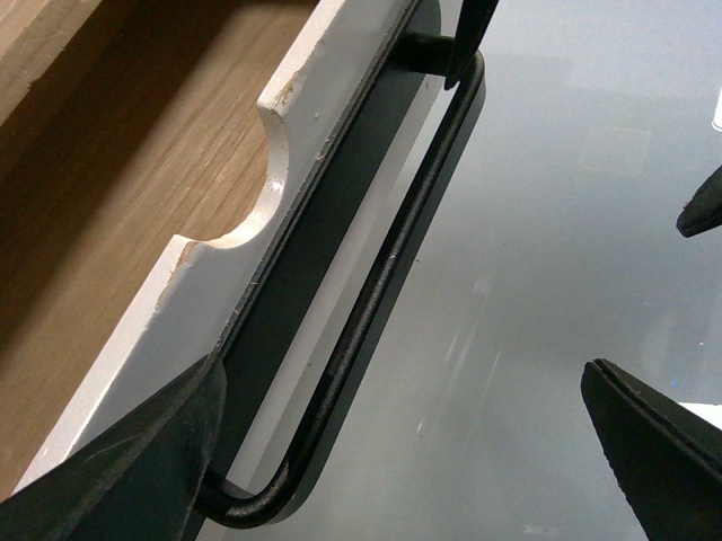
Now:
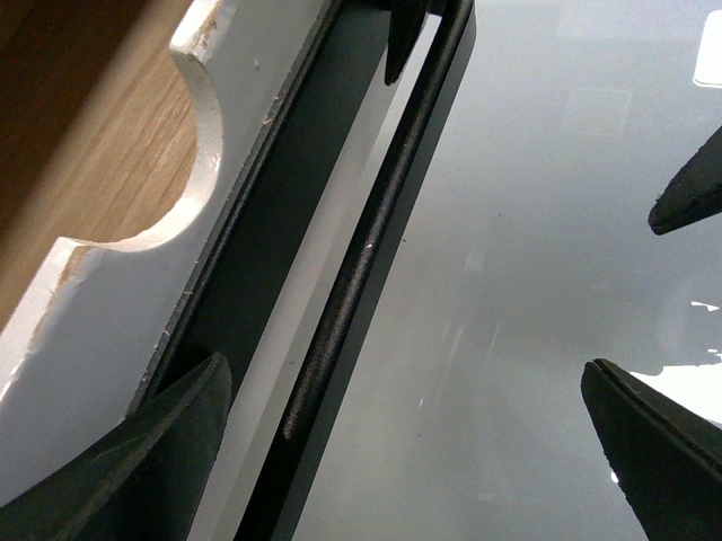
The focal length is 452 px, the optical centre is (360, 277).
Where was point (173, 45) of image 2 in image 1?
[260, 102]
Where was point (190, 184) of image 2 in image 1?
[259, 202]
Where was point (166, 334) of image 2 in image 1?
[235, 312]
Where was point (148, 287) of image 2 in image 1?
[228, 276]
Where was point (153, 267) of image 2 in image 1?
[233, 261]
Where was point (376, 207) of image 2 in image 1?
[399, 228]
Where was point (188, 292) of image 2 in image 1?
[254, 283]
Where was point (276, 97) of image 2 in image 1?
[327, 139]
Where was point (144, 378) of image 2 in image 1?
[218, 344]
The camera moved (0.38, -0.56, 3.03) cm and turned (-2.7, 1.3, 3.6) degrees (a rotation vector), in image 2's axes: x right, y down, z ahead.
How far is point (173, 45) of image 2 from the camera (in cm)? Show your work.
In image 1: (260, 102)
Lens distortion: small
With the camera's turn undone = (260, 102) rotated by (2.7, -1.3, -3.6) degrees = (235, 83)
Shift in x = 235 - 173 = 62 px
Pixels from centre = 235 - 360 = -125 px
Depth = (focal length · move right - pixels from centre · move ahead) / shift = (452 · 0.38 - (-125) · 3.03) / 62 = (171.76 - (-378.75)) / 62 = 550.51 / 62 = 8.9 cm
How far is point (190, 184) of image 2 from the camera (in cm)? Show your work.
In image 1: (259, 202)
Lens distortion: small
With the camera's turn undone = (259, 202) rotated by (2.7, -1.3, -3.6) degrees = (242, 186)
Shift in x = 242 - 190 = 52 px
Pixels from centre = 242 - 360 = -118 px
Depth = (focal length · move right - pixels from centre · move ahead) / shift = (452 · 0.38 - (-118) · 3.03) / 52 = (171.76 - (-357.54)) / 52 = 529.3 / 52 = 10.2 cm
